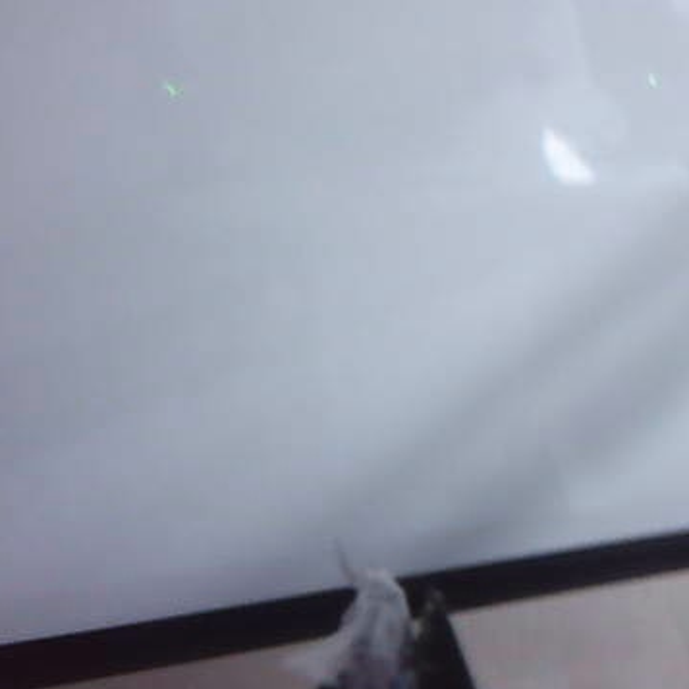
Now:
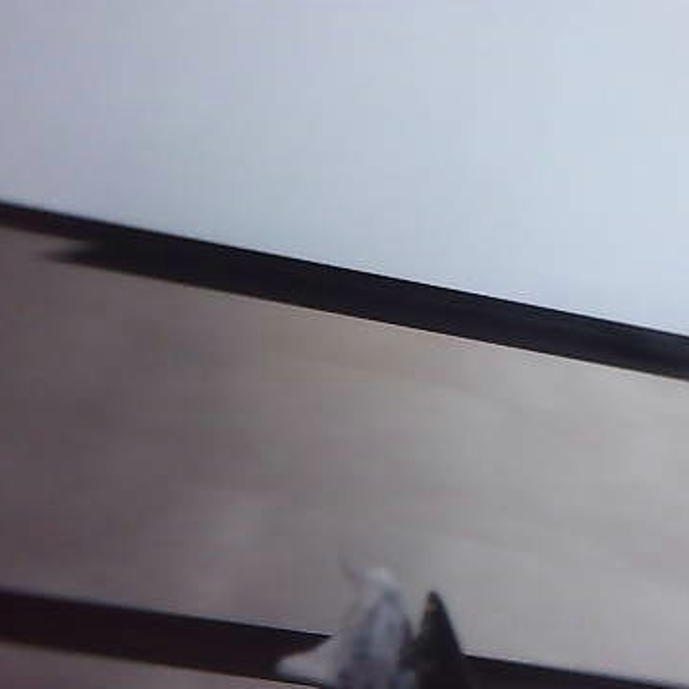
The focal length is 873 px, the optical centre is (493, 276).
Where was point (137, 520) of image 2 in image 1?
out of view
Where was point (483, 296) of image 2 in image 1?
[270, 597]
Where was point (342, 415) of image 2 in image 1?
hidden
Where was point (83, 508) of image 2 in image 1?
out of view
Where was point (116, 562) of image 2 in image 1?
out of view
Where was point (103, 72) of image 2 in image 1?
out of view
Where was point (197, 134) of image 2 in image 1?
out of view
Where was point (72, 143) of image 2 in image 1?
out of view
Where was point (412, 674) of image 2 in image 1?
on the gripper
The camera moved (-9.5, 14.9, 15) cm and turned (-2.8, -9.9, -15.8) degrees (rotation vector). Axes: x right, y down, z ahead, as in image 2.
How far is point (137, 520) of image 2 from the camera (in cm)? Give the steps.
Match in image 1: out of view, so can't triangulate
Depth ≈ 117.2 cm
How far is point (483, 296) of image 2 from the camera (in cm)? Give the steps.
Match in image 1: (270, 597)
Lens distortion: small
Corrected for the turn = (270, 597) rotated by (2.8, 9.9, 15.8) degrees = (357, 491)
Disparity in y = 491 - 296 = 195 px
Pixels from centre = 491 - 276 = 215 px
Depth = (focal length · move down - pixels from centre · move ahead) / disparity = (873 · 14.9 - 215 · 15) / 195 = (13007.7 - 3225) / 195 = 9782.7 / 195 = 50.2 cm
